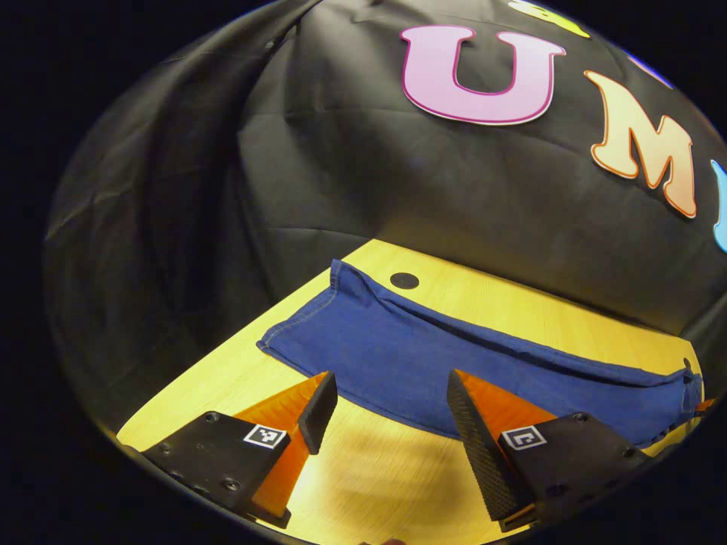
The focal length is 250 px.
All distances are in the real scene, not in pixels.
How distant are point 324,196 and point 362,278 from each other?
31.6 centimetres

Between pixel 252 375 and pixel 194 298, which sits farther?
pixel 194 298

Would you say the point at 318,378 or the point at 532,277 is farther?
the point at 532,277

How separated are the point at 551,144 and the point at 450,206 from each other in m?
0.232

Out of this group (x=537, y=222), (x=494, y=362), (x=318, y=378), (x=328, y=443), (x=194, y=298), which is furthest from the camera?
(x=194, y=298)

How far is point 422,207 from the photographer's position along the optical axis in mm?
455

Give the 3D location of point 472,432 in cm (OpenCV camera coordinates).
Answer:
(4.5, 8.2, 7.8)

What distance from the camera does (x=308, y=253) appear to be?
688mm

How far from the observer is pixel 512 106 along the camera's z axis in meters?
0.243

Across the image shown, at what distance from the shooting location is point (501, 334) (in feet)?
0.893

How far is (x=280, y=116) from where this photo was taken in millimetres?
505

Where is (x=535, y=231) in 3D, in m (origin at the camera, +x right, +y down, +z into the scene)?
(0.289, -0.083, 0.330)

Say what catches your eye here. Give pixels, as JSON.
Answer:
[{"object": "wooden table", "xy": [360, 485]}]

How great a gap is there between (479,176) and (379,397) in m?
0.408

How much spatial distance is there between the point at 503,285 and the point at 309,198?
0.518m

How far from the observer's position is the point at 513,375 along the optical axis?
231mm

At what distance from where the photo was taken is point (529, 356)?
241 millimetres

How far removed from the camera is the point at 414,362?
27.5cm
